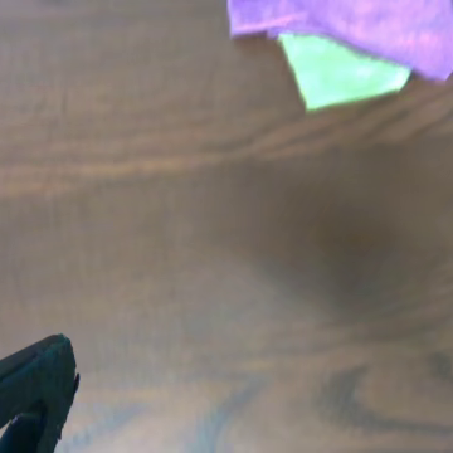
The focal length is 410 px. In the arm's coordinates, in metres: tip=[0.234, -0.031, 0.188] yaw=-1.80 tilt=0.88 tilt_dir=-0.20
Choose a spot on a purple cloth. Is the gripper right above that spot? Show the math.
Purple cloth: pixel (404, 30)
Spot straight below the gripper: (280, 405)
Offset right in the image ≈ 0.116 m
Offset up in the image ≈ 0.314 m
Image right, in the arm's axes = (cos(yaw), sin(yaw)) = (cos(-1.80), sin(-1.80)) = (-0.227, -0.974)
Image up, in the arm's axes = (-sin(yaw), cos(yaw)) = (0.974, -0.227)
Move = offset right * image right + offset up * image up = 0.116 * (-0.227, -0.974) + 0.314 * (0.974, -0.227) = (0.280, -0.184) m
Goal = tip + move = (0.234, -0.031) + (0.280, -0.184) = (0.514, -0.215) m
Length of the move = sqrt(0.280^2 + (-0.184)^2) = 0.335 m
Lined up (within 0.02 m)? 0.335 >= 0.02, so no
